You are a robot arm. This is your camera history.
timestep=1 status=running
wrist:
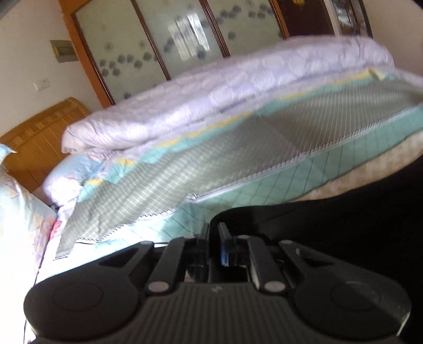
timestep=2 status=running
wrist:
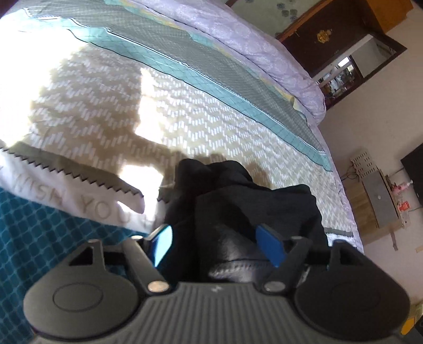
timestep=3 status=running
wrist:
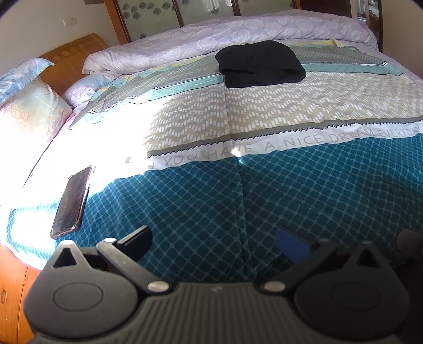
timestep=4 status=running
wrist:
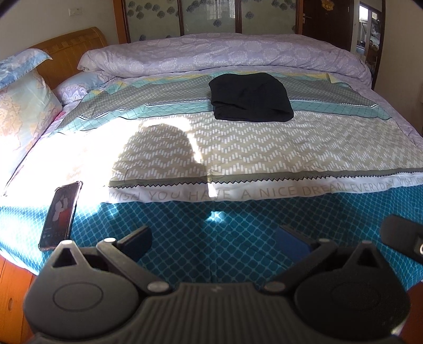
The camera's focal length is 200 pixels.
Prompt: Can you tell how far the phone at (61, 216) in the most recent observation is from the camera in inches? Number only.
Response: 11.0

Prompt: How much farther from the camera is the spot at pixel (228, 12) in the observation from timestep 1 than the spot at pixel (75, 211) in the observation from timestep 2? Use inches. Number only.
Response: 50.0

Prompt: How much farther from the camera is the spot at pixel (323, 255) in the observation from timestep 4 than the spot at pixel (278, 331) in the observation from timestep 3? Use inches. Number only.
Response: 1.5

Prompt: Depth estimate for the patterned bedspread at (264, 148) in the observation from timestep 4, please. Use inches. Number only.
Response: 15.6

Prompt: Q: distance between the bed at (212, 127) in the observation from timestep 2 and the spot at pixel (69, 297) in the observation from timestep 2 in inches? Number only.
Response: 13.2

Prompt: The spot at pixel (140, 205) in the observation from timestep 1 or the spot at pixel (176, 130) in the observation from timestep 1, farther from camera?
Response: spot at pixel (176, 130) in the observation from timestep 1

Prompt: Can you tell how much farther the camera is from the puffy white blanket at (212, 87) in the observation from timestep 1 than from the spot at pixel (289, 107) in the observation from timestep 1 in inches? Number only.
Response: 10.3

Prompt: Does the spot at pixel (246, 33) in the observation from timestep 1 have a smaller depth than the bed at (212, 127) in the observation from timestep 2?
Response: no

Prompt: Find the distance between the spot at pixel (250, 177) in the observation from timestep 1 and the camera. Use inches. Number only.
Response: 13.3

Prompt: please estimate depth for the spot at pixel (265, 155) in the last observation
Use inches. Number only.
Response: 14.8

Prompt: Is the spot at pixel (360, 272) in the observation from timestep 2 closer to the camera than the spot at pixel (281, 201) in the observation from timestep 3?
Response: yes

